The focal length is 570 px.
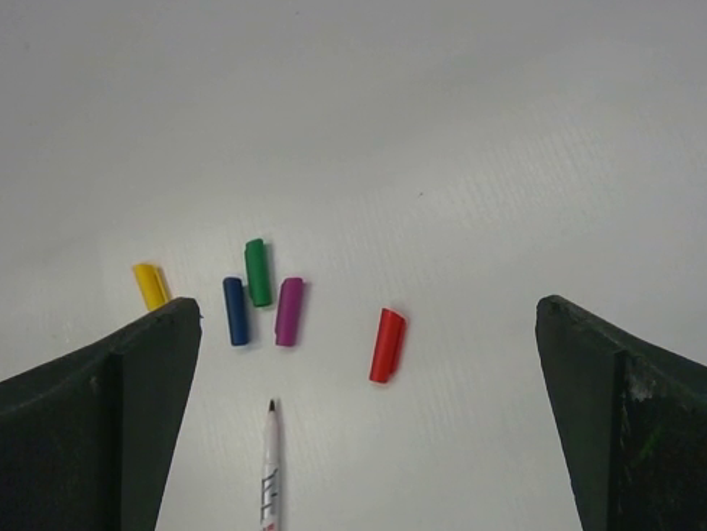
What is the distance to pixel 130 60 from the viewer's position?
16.80 inches

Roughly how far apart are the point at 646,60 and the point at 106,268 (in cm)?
36.9

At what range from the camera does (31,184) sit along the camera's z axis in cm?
43.0

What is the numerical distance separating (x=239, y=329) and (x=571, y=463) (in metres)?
0.253

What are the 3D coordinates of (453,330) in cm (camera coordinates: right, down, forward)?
(5.7, 3.7, 32.1)

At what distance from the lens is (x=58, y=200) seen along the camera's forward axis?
420 mm

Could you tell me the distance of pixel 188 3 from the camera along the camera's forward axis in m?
0.421

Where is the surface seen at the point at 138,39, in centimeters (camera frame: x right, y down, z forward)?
(-16.4, -17.1, 42.9)

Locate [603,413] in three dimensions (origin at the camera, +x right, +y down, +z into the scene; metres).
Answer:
(0.047, 0.028, 0.107)

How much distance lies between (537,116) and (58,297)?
0.342 meters

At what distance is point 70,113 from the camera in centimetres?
43.3

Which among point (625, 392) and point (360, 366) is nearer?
point (625, 392)

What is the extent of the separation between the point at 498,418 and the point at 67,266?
309mm

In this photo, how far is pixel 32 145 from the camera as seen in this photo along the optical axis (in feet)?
1.436

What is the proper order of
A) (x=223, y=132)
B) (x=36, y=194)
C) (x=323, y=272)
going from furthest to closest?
(x=36, y=194) > (x=223, y=132) > (x=323, y=272)

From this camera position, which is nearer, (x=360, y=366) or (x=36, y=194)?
(x=360, y=366)

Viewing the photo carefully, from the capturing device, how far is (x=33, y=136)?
1.440ft

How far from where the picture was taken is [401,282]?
335 mm

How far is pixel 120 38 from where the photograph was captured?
0.434m

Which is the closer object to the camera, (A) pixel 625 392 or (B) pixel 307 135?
(A) pixel 625 392

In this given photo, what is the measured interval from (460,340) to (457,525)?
0.097 m

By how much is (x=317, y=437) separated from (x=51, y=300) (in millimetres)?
218

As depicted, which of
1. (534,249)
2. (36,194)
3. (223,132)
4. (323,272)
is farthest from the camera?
(36,194)
